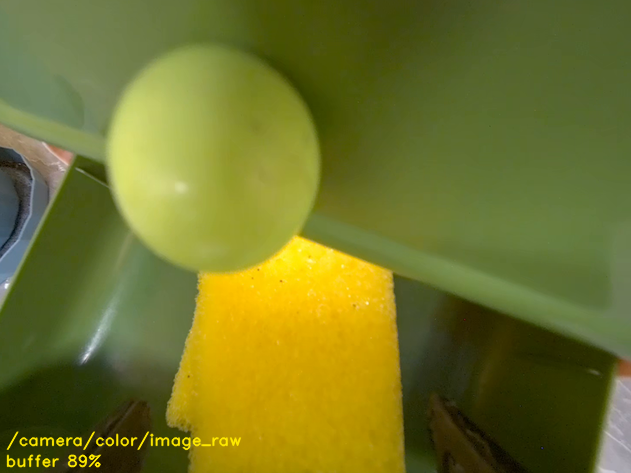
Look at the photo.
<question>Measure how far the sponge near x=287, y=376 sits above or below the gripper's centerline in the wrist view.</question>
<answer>up by 1.1 centimeters</answer>
